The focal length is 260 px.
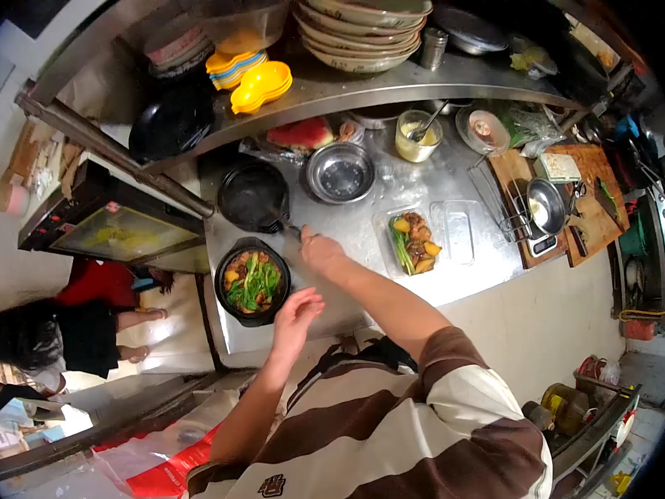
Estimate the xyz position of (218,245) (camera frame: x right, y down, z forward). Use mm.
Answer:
(-306, -14, 638)

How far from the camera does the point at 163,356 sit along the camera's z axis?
1.304 meters

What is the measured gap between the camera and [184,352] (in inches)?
51.29

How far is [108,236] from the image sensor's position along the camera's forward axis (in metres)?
0.459

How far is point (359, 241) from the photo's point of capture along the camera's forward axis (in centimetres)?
61.3

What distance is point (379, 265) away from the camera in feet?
1.956

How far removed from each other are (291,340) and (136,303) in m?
1.677

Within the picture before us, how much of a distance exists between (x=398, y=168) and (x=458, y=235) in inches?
9.16

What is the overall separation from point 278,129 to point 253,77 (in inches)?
11.67

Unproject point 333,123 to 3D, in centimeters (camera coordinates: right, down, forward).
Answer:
(0.9, -35.8, 66.6)

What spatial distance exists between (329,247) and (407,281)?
0.701 ft

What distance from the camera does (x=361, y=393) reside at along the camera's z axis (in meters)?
0.352

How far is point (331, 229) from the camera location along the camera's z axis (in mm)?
621

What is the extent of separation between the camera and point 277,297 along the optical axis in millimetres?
552

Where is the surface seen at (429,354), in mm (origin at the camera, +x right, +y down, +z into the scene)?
(122, 128, 280)

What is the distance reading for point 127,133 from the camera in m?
0.316

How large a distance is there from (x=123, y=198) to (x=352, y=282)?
0.477 metres
